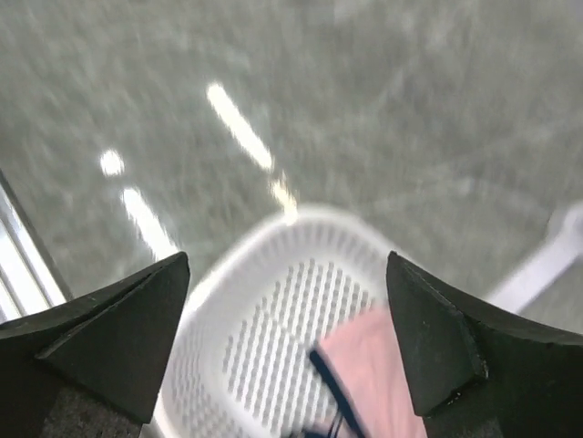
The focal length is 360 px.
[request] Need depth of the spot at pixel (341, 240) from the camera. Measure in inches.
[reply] The depth is 14.0 inches.
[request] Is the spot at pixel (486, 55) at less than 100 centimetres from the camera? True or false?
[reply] true
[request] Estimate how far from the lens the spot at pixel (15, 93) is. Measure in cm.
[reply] Around 42.6 centimetres.
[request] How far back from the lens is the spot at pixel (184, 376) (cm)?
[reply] Depth: 31.7 centimetres.
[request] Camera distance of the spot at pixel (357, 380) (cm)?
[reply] The camera is 36.3 centimetres from the spot at pixel (357, 380).
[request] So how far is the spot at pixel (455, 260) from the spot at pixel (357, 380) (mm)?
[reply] Just about 167 millimetres.
